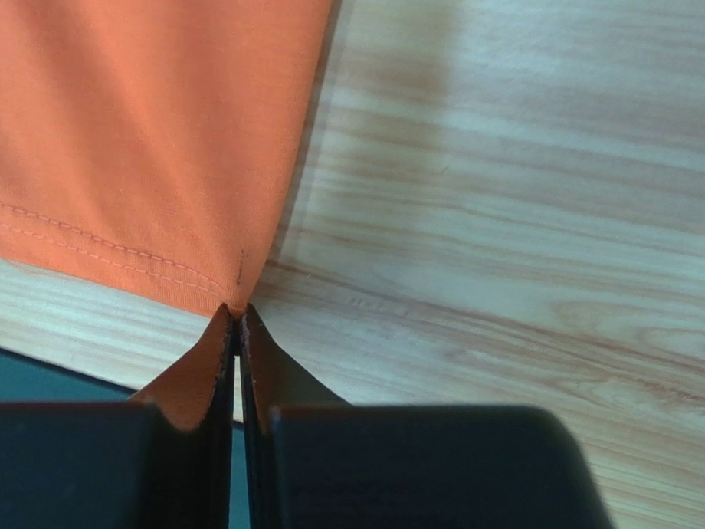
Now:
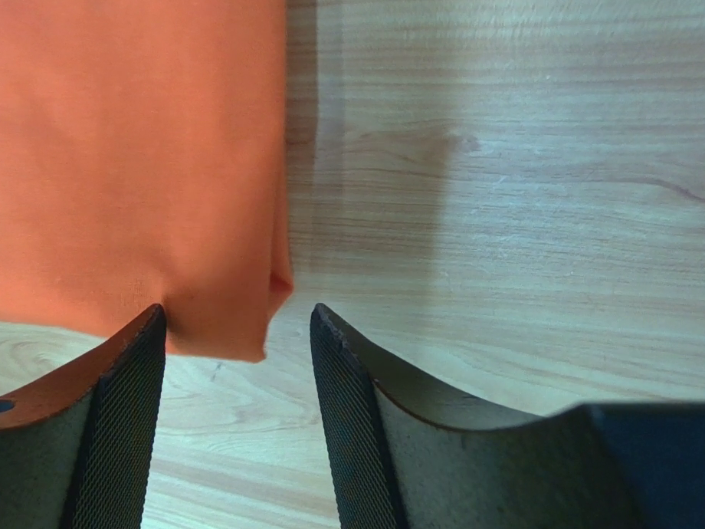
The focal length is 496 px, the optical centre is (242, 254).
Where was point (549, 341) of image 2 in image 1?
out of view
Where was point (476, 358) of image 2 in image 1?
out of view
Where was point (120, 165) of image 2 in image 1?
out of view
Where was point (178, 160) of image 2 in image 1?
out of view
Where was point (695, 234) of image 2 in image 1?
out of view
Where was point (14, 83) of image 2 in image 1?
out of view
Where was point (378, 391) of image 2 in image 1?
on the gripper
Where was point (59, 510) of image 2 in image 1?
on the gripper
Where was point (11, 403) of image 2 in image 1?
on the gripper
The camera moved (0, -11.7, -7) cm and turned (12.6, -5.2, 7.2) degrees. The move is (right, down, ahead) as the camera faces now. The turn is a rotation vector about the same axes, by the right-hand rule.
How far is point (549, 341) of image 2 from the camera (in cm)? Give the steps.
Match in image 1: out of view, so can't triangulate
Estimated depth ≈ 14.3 cm
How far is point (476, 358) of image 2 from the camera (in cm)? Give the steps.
Match in image 1: out of view, so can't triangulate
Estimated depth ≈ 15.0 cm
